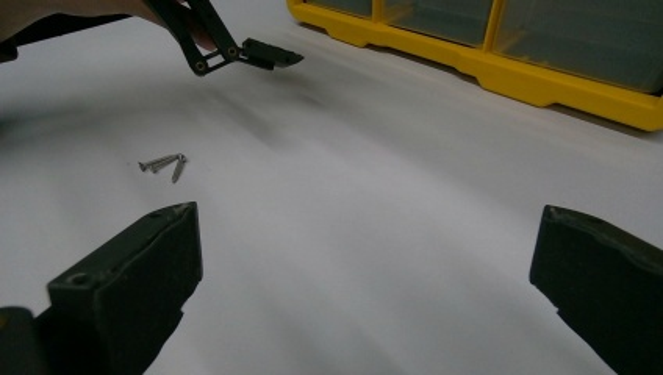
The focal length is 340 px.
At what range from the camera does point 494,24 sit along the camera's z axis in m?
0.26

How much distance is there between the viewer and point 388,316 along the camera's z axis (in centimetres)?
15.5

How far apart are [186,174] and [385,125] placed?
0.15 meters

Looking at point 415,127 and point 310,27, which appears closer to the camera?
point 415,127

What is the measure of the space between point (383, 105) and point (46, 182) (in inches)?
10.40

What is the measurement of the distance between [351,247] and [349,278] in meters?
0.02

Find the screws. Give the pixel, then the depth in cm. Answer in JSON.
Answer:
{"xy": [163, 164], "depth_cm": 25.0}

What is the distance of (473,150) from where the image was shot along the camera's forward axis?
232 mm

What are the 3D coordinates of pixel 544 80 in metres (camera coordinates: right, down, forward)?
(0.158, -0.079, 0.249)

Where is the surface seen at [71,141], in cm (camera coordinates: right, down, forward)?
(-21.9, -3.9, 28.5)

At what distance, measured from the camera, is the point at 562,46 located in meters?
0.24

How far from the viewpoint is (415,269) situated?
17.1 cm

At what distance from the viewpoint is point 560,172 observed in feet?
0.69

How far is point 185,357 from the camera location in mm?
150

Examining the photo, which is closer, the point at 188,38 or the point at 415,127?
the point at 188,38

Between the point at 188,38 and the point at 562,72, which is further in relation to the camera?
the point at 562,72

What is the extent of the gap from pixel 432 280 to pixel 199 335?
0.11m

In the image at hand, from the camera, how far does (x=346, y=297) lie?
0.537ft
